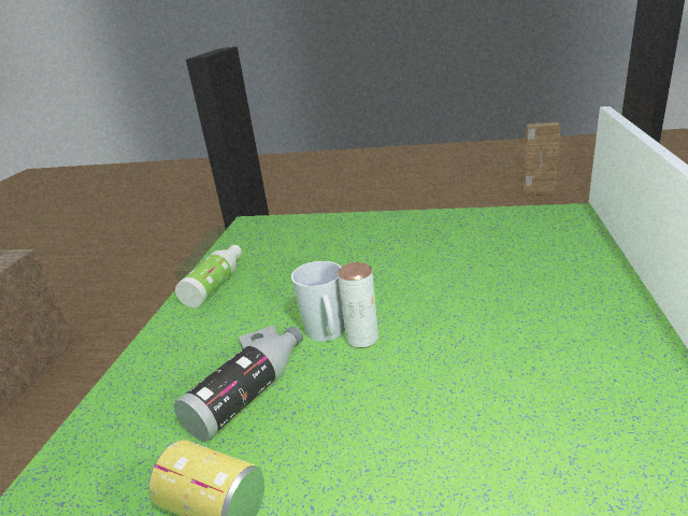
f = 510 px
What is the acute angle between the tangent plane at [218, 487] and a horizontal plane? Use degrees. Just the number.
24

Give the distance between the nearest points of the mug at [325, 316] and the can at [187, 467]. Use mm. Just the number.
263

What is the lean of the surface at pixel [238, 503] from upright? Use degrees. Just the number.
0

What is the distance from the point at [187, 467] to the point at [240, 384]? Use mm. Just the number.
154

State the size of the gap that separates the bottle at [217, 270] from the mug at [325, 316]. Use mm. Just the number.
218

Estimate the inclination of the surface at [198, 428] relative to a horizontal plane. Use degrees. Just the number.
90

